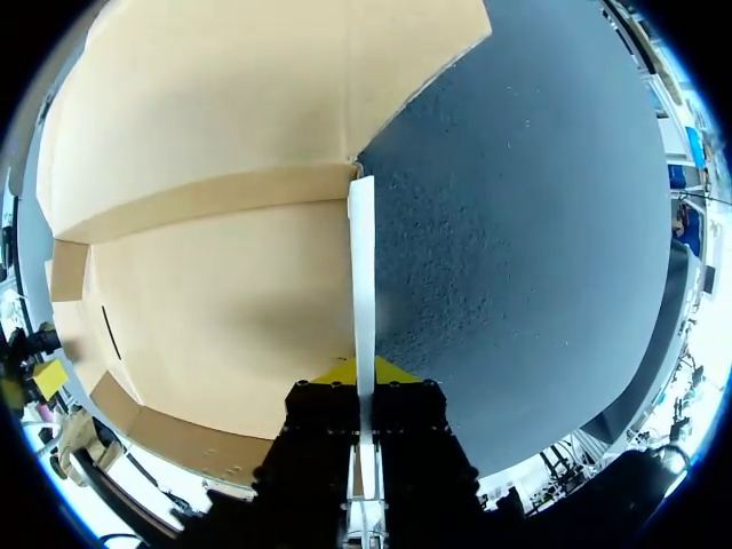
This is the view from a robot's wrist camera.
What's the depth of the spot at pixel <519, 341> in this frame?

11.6 cm.

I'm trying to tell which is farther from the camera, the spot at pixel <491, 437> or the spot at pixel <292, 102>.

The spot at pixel <491, 437>.

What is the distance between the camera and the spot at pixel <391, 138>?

8.7 cm.

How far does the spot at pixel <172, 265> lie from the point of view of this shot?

9.0 cm.

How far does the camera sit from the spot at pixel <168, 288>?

9.3 cm.

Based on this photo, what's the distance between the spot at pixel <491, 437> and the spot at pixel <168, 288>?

23.7 cm.

